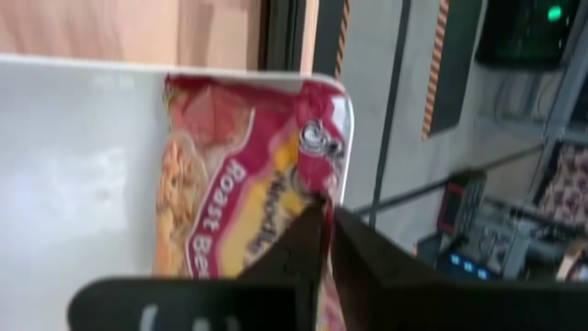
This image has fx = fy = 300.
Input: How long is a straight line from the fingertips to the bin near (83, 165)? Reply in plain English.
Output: 124mm from the fingertips.
